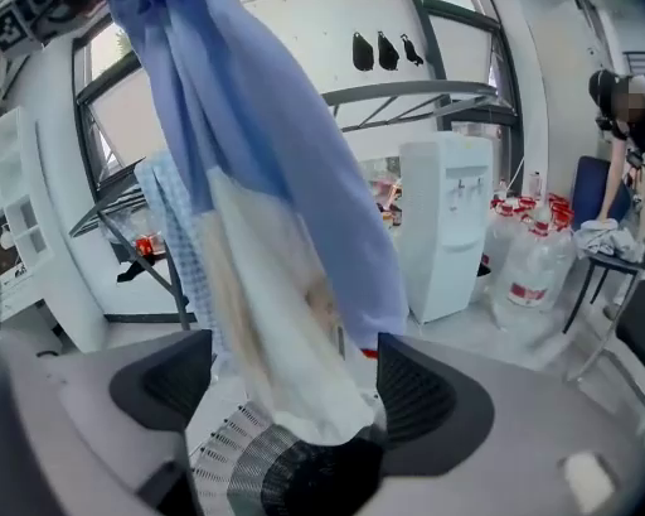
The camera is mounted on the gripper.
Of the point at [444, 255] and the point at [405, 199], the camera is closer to the point at [444, 255].
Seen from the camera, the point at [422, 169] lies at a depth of 67.0 centimetres.
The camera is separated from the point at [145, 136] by 83.0 centimetres.
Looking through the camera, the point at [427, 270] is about 80.0 centimetres away.
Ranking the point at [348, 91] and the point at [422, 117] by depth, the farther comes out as the point at [422, 117].
